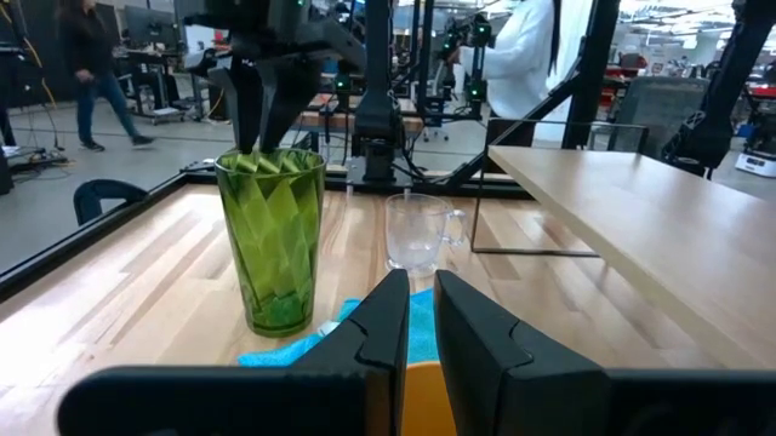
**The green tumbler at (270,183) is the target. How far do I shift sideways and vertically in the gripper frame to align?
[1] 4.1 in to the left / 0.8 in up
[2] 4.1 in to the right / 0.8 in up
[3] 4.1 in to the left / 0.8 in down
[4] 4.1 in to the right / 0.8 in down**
[3] 4.1 in to the left / 0.8 in down

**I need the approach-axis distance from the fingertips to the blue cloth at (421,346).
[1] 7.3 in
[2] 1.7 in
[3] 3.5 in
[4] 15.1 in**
[1] 7.3 in

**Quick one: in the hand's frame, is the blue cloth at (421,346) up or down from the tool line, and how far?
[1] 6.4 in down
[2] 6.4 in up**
[1] 6.4 in down

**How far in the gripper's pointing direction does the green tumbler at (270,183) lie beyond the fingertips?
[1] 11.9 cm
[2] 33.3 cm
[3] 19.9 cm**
[3] 19.9 cm

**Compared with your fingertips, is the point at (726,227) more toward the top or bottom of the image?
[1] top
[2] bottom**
[1] top

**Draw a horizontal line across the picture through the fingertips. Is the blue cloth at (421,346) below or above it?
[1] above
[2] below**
[2] below

